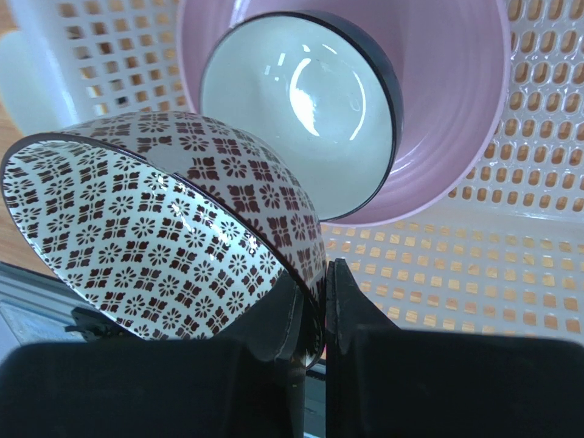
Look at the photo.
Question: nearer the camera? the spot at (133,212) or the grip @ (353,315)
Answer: the grip @ (353,315)

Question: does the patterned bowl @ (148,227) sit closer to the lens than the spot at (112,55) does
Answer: yes

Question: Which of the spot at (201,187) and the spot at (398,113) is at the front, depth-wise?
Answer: the spot at (201,187)

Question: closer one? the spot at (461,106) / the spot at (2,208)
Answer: the spot at (461,106)

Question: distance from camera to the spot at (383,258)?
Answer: about 260 mm

